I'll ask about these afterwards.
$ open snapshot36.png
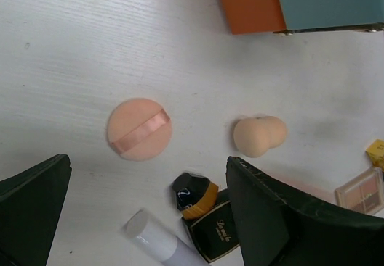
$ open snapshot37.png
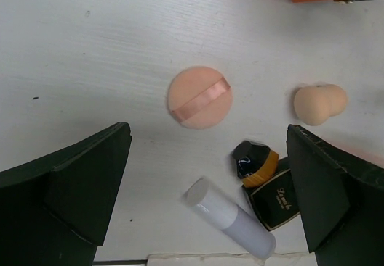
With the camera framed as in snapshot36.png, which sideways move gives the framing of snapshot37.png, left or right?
left
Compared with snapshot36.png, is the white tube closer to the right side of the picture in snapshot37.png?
yes
